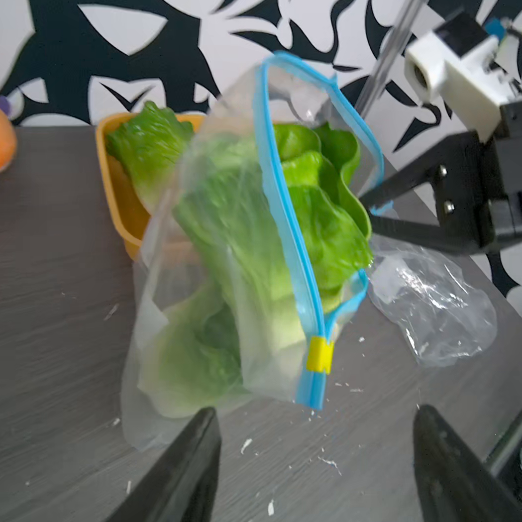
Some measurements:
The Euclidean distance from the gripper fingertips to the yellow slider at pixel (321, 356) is 4.1 cm.
